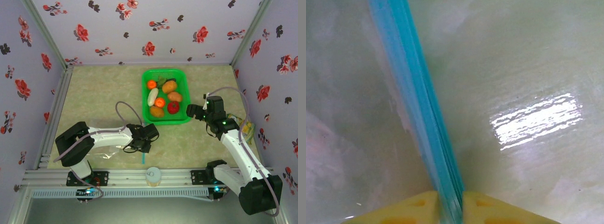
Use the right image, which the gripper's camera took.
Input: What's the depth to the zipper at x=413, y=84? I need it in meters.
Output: 0.08 m
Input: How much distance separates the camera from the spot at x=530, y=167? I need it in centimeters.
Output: 9 cm
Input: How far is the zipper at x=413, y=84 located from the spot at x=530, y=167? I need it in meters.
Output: 0.06 m
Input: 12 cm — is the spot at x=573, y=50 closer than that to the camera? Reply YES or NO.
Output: YES
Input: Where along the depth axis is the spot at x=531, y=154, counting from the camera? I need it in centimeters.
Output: 9 cm
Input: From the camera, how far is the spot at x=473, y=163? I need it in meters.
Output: 0.09 m
